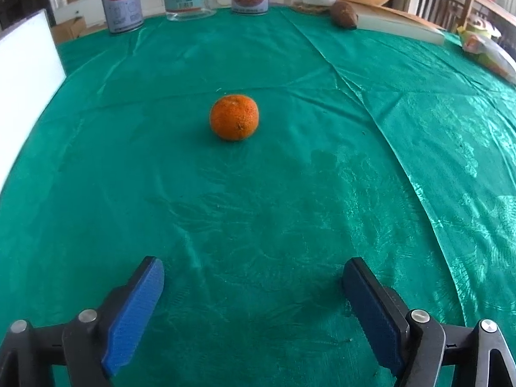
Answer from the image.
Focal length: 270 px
Input: Scrolling through this picture from its upper end, which of the brown fruit at column 344, row 15 or the orange mandarin at column 234, row 117 do you come across first?
Output: The brown fruit
Input: With x increasing rightward in the image, would sorting the list [the orange mandarin at column 234, row 117, the brown fruit at column 344, row 15] by ascending x leave it unchanged?
Output: Yes
Input: Which direction would be a mistaken instruction for sliding from the brown fruit at column 344, row 15 over to the orange mandarin at column 234, row 117 in this image, right or left?
Output: Right
